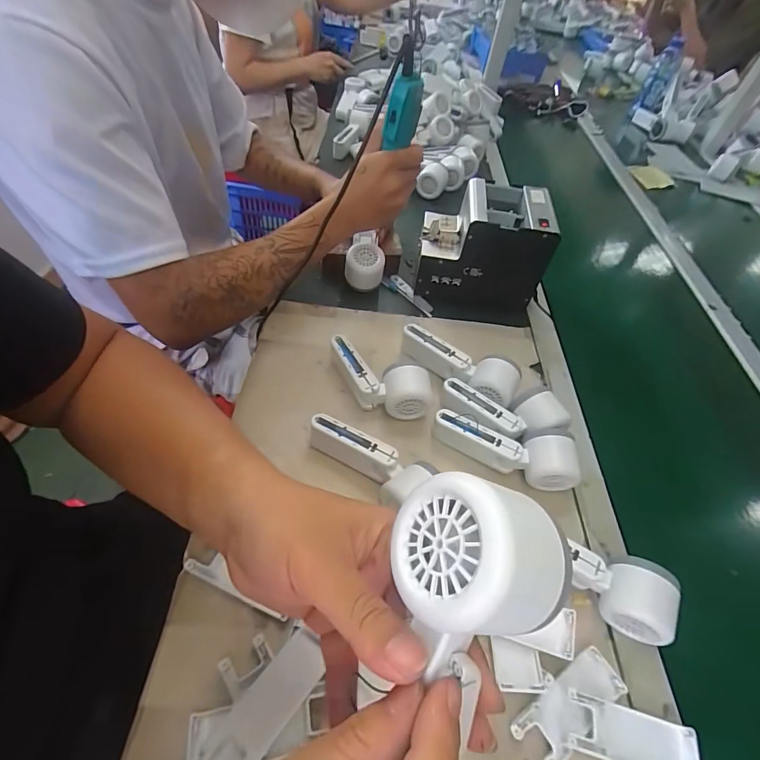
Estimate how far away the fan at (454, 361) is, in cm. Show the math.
Edge pixels: (403, 336), (517, 389)
Real size ≈ 16.9 cm
Size in the image = √((517 − 403)² + (389 − 336)²) = 126 px
Focal length ≈ 410 px
Distance from the camera = focal length × real size / size in the image = 410 × 16.9 / 126 = 55.0 cm
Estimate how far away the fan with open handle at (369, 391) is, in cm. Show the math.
Edge pixels: (332, 352), (432, 392)
Real size ≈ 13.4 cm
Size in the image = √((432 − 332)² + (392 − 352)²) = 108 px
Distance from the camera = focal length × real size / size in the image = 410 × 13.4 / 108 = 50.9 cm
